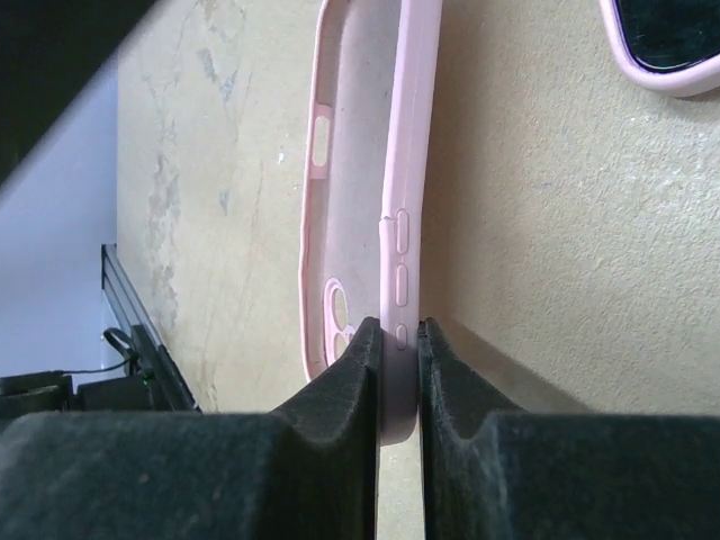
Prompt: How far does the camera sit from the spot at pixel (318, 390) (millimeters)?
Response: 90 millimeters

Prompt: The spot at pixel (718, 296) and the spot at pixel (323, 134): which one is nearer to the camera?
Response: the spot at pixel (718, 296)

Prompt: For this image, determine the depth of the spot at pixel (550, 36). (in millimeters)
Response: 129 millimeters

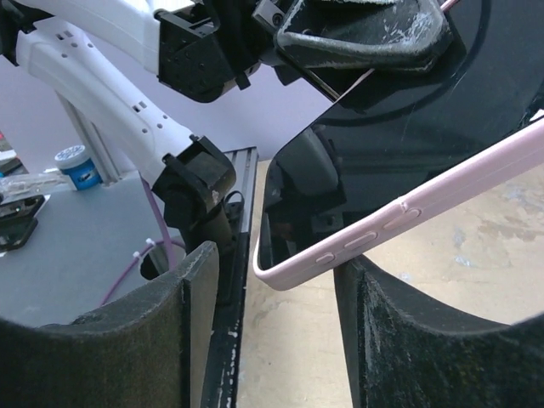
Prompt: How far does the camera sit from the spot at pixel (454, 285) (millimeters)?
Response: 377 millimeters

Prompt: The spot at pixel (182, 82) and the spot at pixel (286, 331): which one is nearer to the camera?
Response: the spot at pixel (182, 82)

Prompt: For this image, determine the depth of the spot at pixel (167, 214). (in millimeters)
Response: 427 millimeters

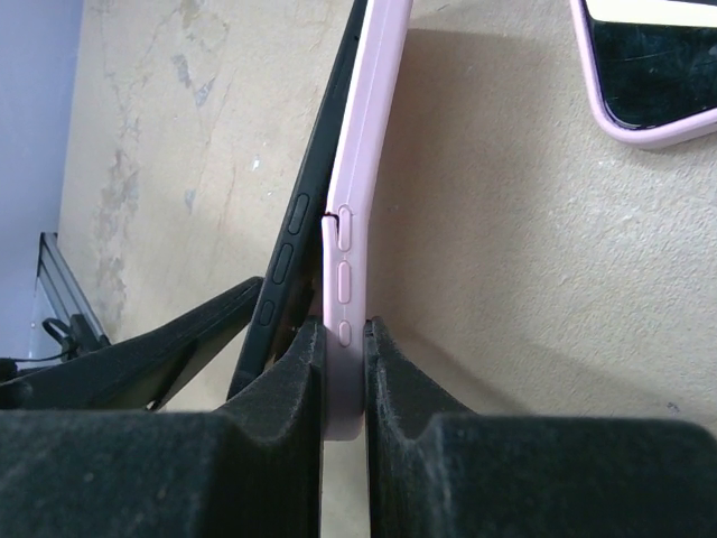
Prompt: How far does the camera sit from the spot at pixel (501, 515) (millimeters)?
Response: 31 millimeters

Prompt: The spot at pixel (206, 84) and the spot at pixel (487, 133): which one is nearer to the camera?
Response: the spot at pixel (487, 133)

Prompt: For this image, determine the depth of the spot at pixel (297, 57). (in millimeters)
Response: 246 millimeters

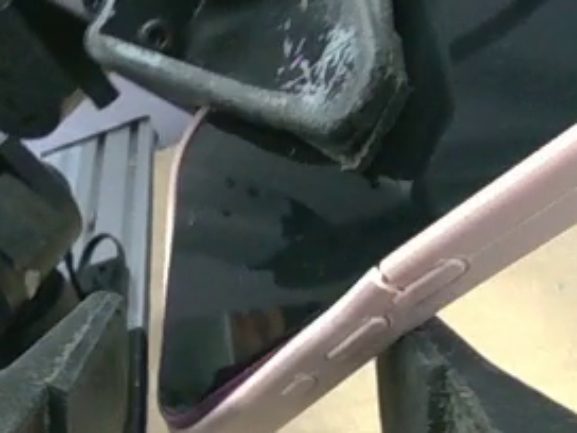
Prompt: How far does the camera sit from the spot at pixel (355, 321) (millimeters)?
Response: 119 millimeters

Prompt: The spot at pixel (478, 266) and the spot at pixel (223, 368): which one is nearer to the camera?
Response: the spot at pixel (478, 266)

Prompt: For this image, determine the depth of the spot at pixel (26, 378). (in millimeters)
Response: 103 millimeters

